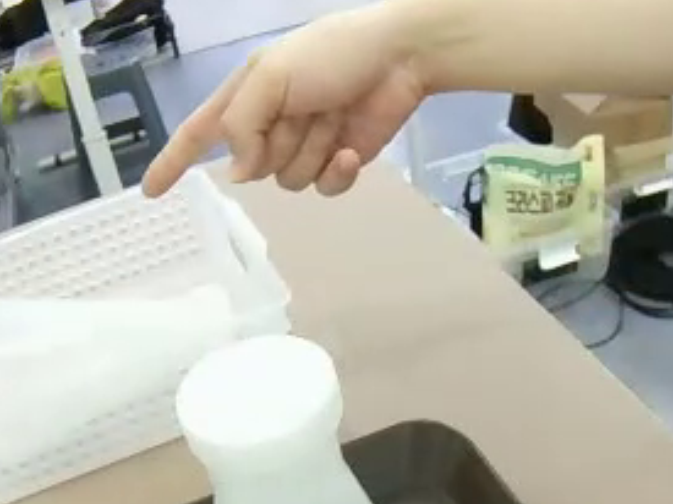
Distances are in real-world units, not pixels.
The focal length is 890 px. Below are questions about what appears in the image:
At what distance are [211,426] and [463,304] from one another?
352 mm

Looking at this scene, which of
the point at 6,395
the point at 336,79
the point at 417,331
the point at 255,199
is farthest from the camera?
the point at 255,199

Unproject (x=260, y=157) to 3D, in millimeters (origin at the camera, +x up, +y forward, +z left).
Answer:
(46, 432, 37)

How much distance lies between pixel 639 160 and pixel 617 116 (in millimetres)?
148

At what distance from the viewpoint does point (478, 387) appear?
1.683ft

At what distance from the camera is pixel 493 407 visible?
49.7cm

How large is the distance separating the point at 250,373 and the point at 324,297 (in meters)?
0.348

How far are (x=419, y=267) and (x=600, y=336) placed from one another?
1361 mm

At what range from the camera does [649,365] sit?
69.69 inches

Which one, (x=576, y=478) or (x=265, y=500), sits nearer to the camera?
(x=265, y=500)

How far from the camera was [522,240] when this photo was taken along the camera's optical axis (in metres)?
1.910

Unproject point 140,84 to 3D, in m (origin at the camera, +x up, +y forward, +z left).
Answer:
(0.566, 2.877, 0.643)

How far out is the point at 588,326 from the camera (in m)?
1.915

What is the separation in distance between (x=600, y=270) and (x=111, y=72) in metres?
1.709

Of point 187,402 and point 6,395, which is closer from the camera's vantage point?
point 187,402

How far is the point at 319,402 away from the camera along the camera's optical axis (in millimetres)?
256

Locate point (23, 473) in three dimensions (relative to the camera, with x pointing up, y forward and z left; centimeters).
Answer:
(-12.4, 48.4, 18.4)

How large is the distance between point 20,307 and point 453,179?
6.058ft

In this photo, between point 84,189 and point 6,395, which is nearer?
point 6,395

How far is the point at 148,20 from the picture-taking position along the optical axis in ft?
13.392

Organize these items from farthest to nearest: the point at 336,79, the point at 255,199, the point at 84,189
the point at 84,189 > the point at 255,199 > the point at 336,79

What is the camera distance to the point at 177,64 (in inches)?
154.25

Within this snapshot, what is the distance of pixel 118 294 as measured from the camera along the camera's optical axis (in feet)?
2.161
